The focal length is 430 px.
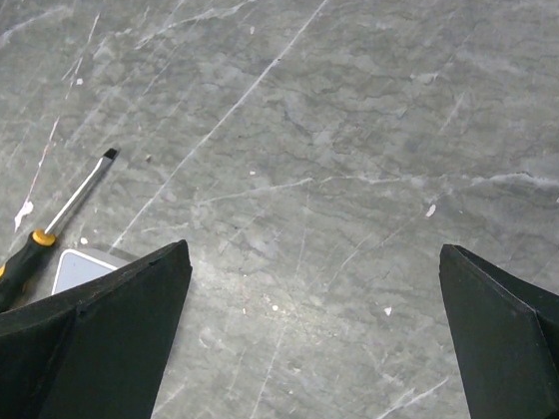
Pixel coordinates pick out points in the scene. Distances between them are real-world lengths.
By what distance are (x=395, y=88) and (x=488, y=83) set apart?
57 mm

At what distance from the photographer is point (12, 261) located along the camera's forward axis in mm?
398

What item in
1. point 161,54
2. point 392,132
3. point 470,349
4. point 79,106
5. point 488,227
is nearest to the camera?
point 470,349

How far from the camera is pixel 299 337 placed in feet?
0.958

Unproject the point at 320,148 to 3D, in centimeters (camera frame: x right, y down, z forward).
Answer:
(2.9, -4.2, 29.3)

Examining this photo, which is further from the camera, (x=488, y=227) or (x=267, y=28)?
(x=267, y=28)

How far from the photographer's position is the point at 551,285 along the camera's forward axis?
0.734ft

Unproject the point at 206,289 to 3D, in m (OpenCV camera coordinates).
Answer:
(-0.053, 0.059, 0.329)

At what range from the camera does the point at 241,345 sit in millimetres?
313

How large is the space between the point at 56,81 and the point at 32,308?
385 millimetres

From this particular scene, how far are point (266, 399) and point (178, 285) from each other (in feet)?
0.627

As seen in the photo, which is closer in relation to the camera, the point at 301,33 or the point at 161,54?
the point at 301,33

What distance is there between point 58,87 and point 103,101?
0.061 meters

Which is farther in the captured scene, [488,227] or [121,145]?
[121,145]

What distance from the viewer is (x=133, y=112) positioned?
37.5 cm

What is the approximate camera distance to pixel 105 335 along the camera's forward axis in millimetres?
99

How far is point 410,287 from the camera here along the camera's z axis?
0.852 ft

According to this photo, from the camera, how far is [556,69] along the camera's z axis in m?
0.228

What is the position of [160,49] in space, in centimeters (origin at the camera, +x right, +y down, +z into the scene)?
(-9.7, -13.1, 36.5)

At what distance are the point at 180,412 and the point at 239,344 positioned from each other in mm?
73

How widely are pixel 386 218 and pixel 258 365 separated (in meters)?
0.136

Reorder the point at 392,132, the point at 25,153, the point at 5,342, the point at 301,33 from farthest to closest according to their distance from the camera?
the point at 25,153 > the point at 301,33 > the point at 392,132 > the point at 5,342

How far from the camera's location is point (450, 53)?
25.6 centimetres
